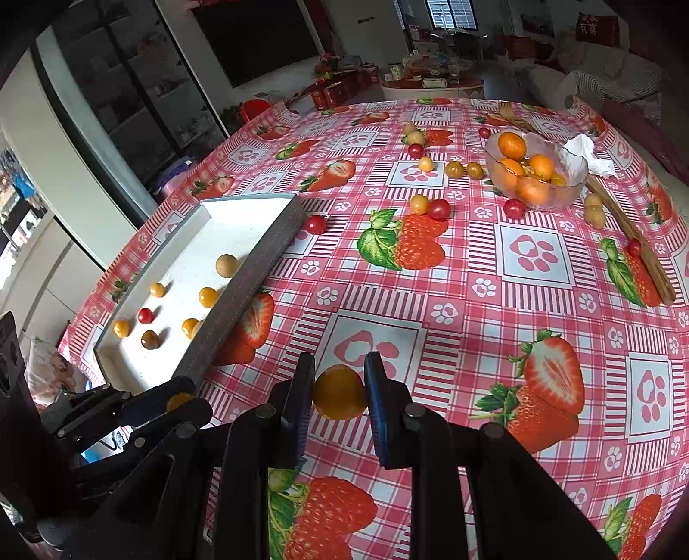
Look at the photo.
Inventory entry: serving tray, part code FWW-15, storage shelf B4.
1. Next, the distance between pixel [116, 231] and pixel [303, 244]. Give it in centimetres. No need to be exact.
roughly 128 cm
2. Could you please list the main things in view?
I can see a white tray, small red and yellow round fruits, a bowl of orange fruit, a wooden stick, a crumpled white tissue, and black gripper jaws on a patterned tablecloth.
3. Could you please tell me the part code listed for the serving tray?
FWW-15
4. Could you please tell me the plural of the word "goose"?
Geese
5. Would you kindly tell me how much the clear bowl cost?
The photo can't tell me its price.
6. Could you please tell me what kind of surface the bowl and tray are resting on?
A table with a patterned tablecloth
